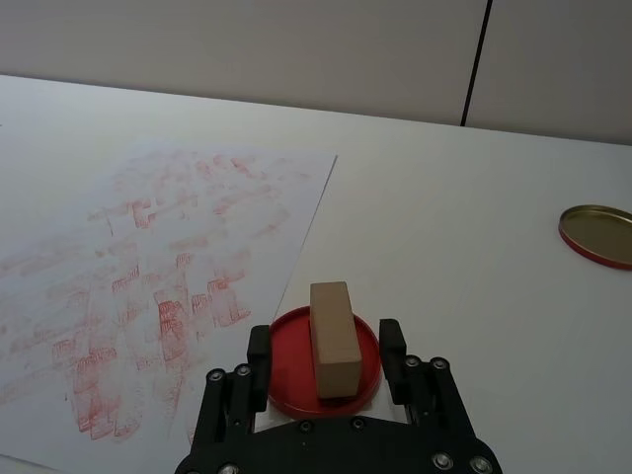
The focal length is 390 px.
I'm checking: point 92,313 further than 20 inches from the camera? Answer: no
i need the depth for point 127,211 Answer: 12 inches
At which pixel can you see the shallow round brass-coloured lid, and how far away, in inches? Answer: 599,236, 11 inches
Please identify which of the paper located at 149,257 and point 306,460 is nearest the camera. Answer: point 306,460
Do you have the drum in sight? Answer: no
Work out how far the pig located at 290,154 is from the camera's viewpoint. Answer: The camera can't see the pig from here.
